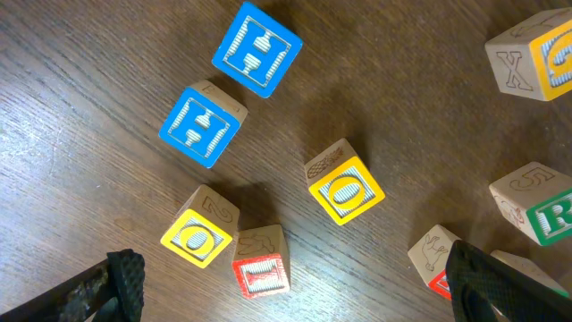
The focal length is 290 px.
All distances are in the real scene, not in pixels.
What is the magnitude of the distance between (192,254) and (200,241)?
0.010 metres

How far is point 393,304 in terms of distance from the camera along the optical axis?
0.221 metres

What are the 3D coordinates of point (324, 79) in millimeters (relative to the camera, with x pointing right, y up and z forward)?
(21, 45, 159)

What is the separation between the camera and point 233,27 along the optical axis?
122mm

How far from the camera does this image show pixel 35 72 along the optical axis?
0.516 feet

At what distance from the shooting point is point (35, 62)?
15.5 centimetres

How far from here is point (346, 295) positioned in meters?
0.218

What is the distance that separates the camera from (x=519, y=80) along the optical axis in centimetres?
14.2

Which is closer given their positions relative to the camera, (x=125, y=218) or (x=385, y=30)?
(x=385, y=30)

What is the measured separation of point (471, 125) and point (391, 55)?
0.212 feet

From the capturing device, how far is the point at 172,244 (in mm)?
163

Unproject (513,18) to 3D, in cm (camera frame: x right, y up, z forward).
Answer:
(11.7, 7.4, 14.8)

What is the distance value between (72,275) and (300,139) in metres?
0.194

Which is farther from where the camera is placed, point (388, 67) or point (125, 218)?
point (125, 218)

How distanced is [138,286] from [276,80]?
0.095 metres

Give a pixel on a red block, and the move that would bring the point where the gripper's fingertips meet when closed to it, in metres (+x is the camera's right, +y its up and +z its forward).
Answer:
(433, 263), offset (0.092, -0.029, 0.083)

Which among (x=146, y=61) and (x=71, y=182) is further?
(x=71, y=182)

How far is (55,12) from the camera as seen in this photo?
0.480 feet
